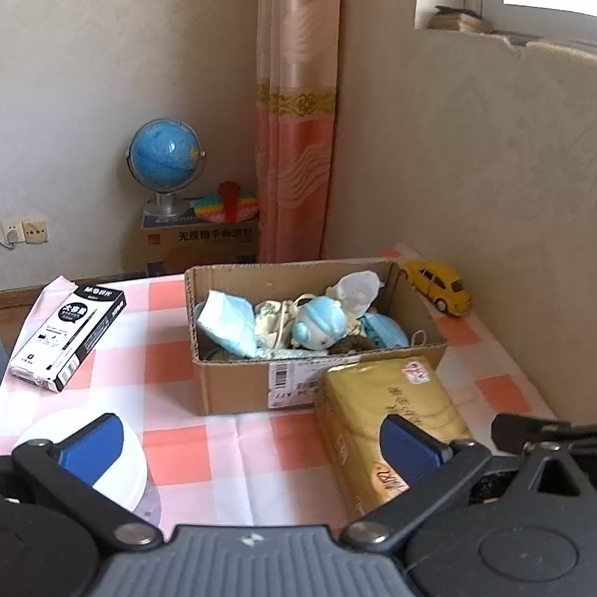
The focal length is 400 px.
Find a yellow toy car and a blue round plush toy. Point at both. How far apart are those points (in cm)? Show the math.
Yellow toy car: at (434, 280), depth ≈ 47.1 cm
Blue round plush toy: at (322, 323), depth ≈ 34.6 cm
Difference in the image plane ≈ 18.2 cm
Depth difference = 47.1 - 34.6 = 12.5 cm
Distance = √(difference in the image plane² + depth difference²) = √(18.2² + 12.5²) = 22.1 cm
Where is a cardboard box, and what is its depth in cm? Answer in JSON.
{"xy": [243, 385], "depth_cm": 31.3}
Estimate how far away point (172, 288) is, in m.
0.490
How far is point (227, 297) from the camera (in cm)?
36.6
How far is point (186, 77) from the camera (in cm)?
101.4
